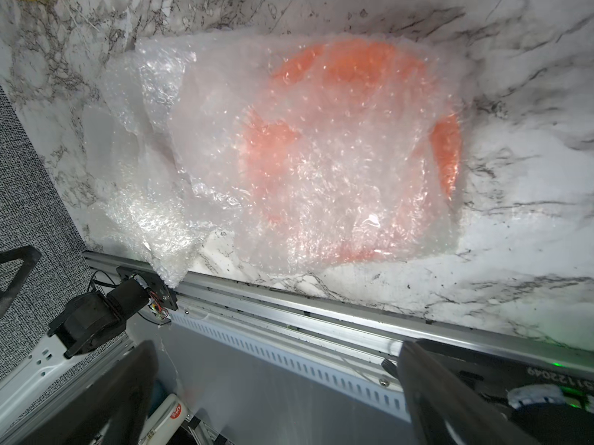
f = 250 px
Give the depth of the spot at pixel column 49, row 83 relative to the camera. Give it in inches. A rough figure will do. It's about 15 in away.
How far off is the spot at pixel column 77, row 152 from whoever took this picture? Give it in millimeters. 428 mm.
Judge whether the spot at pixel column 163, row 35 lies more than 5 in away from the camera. yes
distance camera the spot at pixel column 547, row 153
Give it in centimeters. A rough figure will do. Estimated at 15 cm.
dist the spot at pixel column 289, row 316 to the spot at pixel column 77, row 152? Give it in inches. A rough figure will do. About 19 in, straight-line.
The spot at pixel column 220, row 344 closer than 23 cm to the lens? no
